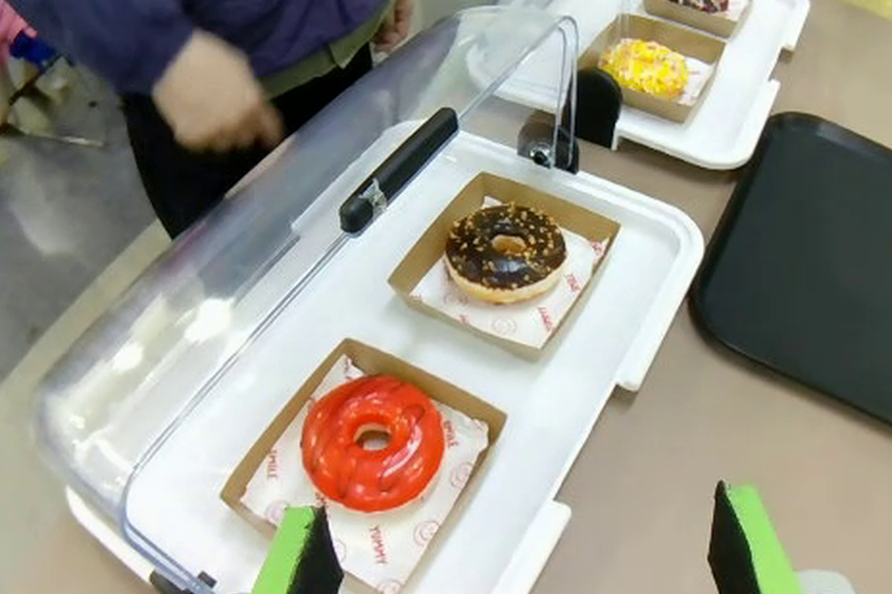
Query: Suppose the fingers open to 6 cm. Is the nut donut near (x=504, y=252) narrow enough to slip between them? Answer in JSON.
Result: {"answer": false}
Query: Compared with the red-glazed donut near (x=356, y=475), is the black tray near (x=842, y=272) on the right or the left in the picture? Answer in JSON.
Result: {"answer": "right"}
Query: To bring the red-glazed donut near (x=356, y=475) to the nut donut near (x=504, y=252), should the robot move it toward the left or the right side of the image? Answer in JSON.
Result: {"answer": "right"}
Query: Is the red-glazed donut near (x=356, y=475) too wide for the jaws at an opening of 12 cm? Answer in JSON.
Result: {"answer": false}
Query: Using the nut donut near (x=504, y=252) as the anchor, which vertical direction in the image is the red-glazed donut near (x=356, y=475)? Answer up or down. Answer in JSON.
Result: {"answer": "down"}
Query: Judging by the image, which way, down or up, should the black tray near (x=842, y=272) go to reach the red-glazed donut near (x=356, y=475)? Answer in JSON.
Result: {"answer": "down"}
